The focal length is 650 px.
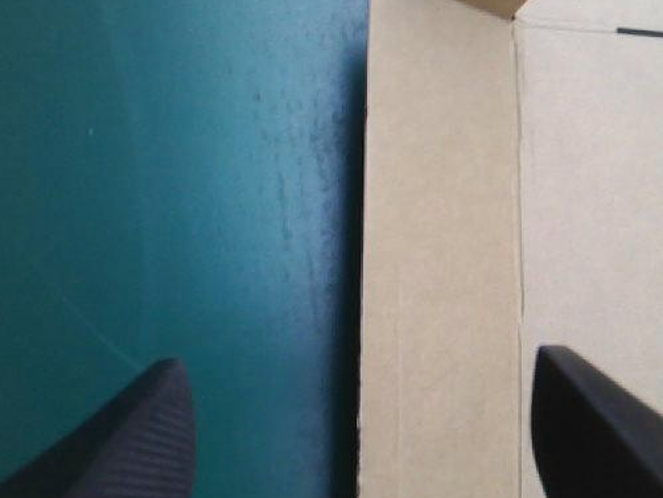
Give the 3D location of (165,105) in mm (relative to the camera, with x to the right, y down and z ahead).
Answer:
(-84, -73, 334)

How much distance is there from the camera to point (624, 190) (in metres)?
0.352

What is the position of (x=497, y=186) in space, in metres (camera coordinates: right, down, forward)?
(0.088, -0.033, 0.345)

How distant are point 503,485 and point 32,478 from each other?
28.7 centimetres

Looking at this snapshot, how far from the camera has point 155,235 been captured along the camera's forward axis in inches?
12.77

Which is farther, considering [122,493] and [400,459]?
[400,459]

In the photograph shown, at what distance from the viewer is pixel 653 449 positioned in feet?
0.266

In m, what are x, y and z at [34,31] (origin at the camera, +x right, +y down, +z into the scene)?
(-0.148, -0.110, 0.333)

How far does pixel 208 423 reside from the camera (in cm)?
31.6

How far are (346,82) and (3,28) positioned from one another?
173 mm

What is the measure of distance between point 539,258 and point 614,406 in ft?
0.853

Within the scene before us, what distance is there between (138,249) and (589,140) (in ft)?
0.804

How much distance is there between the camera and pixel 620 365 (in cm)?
34.1

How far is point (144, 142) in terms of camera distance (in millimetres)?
330

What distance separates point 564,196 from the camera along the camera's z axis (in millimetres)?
348

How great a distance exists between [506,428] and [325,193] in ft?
0.493

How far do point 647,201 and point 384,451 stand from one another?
195 mm

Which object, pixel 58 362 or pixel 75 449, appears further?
pixel 58 362

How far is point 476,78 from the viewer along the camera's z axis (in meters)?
0.347

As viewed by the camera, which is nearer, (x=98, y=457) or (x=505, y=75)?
(x=98, y=457)

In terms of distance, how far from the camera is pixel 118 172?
32.7 centimetres
